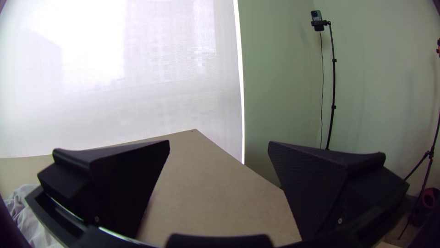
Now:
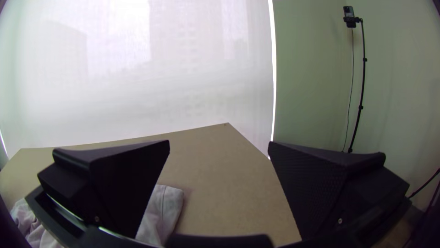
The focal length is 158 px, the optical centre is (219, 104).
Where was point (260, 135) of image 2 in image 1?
[231, 140]
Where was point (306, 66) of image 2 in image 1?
[273, 71]
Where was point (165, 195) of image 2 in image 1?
hidden
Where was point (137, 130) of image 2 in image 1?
[111, 140]
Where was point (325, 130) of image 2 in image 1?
[299, 132]
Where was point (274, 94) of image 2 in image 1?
[243, 99]
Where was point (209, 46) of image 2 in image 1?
[176, 55]
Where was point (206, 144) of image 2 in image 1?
[176, 149]
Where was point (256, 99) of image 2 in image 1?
[225, 106]
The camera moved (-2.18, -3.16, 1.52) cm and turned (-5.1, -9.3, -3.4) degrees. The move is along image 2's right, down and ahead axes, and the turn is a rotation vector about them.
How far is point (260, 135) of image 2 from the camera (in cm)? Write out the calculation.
Same point in image 1: (231, 140)
Lens distortion: small
Corrected for the turn = (231, 140) rotated by (5.1, 9.3, 3.4) degrees = (255, 128)
Shift in y = 128 - 135 = -7 px, too small to triangulate
Estimated depth ~ 76.1 cm
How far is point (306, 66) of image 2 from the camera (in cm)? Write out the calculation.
Same point in image 1: (273, 71)
Lens distortion: too large to triangulate
Estimated depth ~ 74.5 cm
